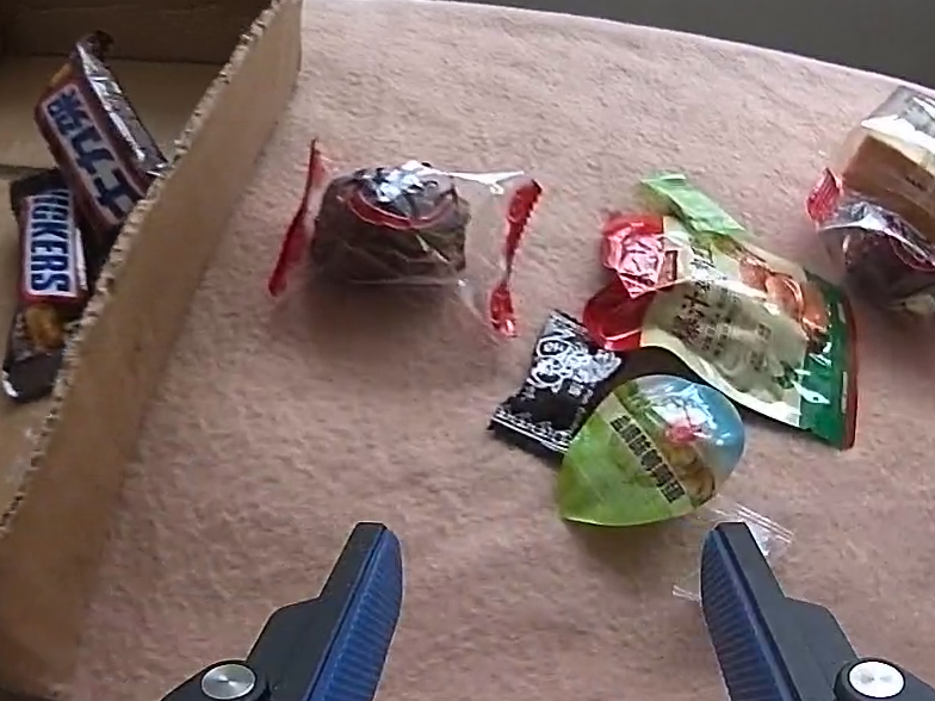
Is the width of the small green packet near (661, 442) under 10 centimeters?
yes
From this view, does the black candy packet near (562, 389) appear narrower than 5 centimeters?
yes
Which lateral direction should the small green packet near (661, 442) be displaced in so that it is horizontally centred in the frame, the camera remaining stationary?
left
